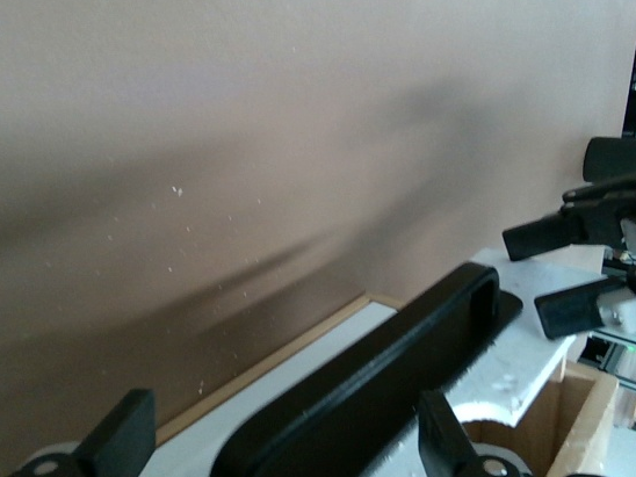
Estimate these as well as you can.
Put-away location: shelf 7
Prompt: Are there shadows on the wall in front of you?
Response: Yes, there are dark, blurry shadows on the wall.

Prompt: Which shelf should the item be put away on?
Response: Shelf 7

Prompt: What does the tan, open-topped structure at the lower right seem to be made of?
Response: It seems to be made of wood.

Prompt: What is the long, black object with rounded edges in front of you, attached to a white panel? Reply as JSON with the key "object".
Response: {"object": "handle"}

Prompt: Length of the straight line joining pixel (472, 253) and the handle at (371, 394), in meters? Number only.
Response: 0.434

